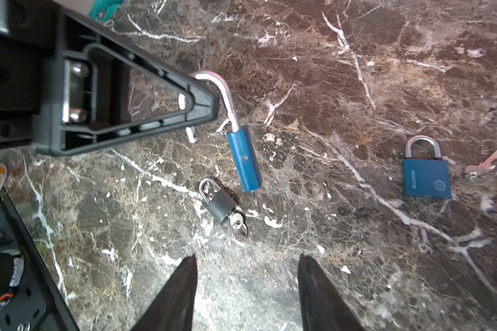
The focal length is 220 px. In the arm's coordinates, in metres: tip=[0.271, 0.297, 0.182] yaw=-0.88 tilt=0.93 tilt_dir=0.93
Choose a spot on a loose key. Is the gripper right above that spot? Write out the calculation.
Loose key: at (484, 165)
Where the gripper would land: (289, 256)
Offset right in the image: about 0.199 m
Offset up in the image: about 0.076 m
Image right, in the arm's axes = (cos(yaw), sin(yaw)) = (cos(-0.88), sin(-0.88)) = (0.637, -0.771)
Image up, in the arm's axes = (-sin(yaw), cos(yaw)) = (0.771, 0.637)
Move = offset right * image right + offset up * image up = 0.199 * (0.637, -0.771) + 0.076 * (0.771, 0.637) = (0.185, -0.105) m
Goal = tip + move = (0.271, 0.297) + (0.185, -0.105) = (0.456, 0.192) m
Distance to move = sqrt(0.185^2 + (-0.105)^2) = 0.213 m
Lined up (within 0.02 m)? 0.213 >= 0.02, so no
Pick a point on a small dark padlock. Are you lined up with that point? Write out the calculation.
Small dark padlock: at (221, 205)
Where the gripper would land: (289, 256)
Offset right in the image: about -0.077 m
Offset up in the image: about 0.053 m
Image right, in the arm's axes = (cos(yaw), sin(yaw)) = (cos(-0.88), sin(-0.88)) = (0.637, -0.771)
Image up, in the arm's axes = (-sin(yaw), cos(yaw)) = (0.771, 0.637)
Move = offset right * image right + offset up * image up = -0.077 * (0.637, -0.771) + 0.053 * (0.771, 0.637) = (-0.008, 0.093) m
Goal = tip + move = (0.271, 0.297) + (-0.008, 0.093) = (0.263, 0.390) m
Distance to move = sqrt((-0.008)^2 + 0.093^2) = 0.093 m
Lined up (within 0.02 m)? 0.093 >= 0.02, so no
